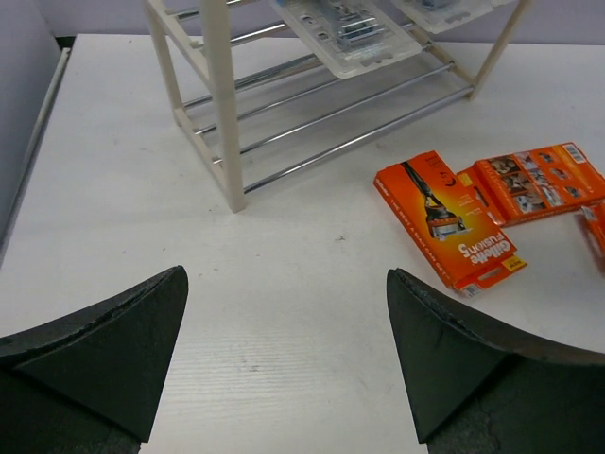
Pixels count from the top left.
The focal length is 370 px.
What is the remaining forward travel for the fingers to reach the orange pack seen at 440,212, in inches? Looks like 9.4 in.
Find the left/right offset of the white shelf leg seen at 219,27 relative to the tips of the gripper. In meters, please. About 0.052 m to the left.
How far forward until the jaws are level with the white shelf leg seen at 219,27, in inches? 7.2 in more.
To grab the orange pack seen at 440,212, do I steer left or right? Right, no doubt.
